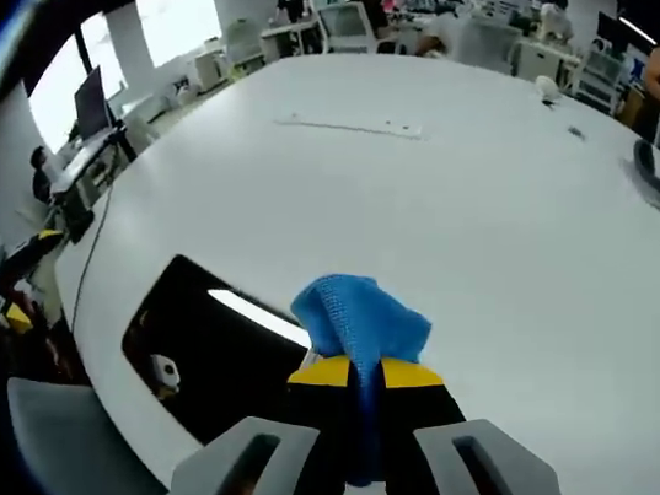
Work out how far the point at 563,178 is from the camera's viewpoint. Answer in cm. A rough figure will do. 28 cm from the camera.
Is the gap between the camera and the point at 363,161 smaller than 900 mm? Yes.
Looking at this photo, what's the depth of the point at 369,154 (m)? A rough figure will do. Depth: 0.37 m.
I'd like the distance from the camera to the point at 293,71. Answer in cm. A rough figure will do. The point at 293,71 sits about 75 cm away.
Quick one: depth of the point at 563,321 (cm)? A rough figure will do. Maybe 17 cm.
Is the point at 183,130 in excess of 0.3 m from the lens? Yes.
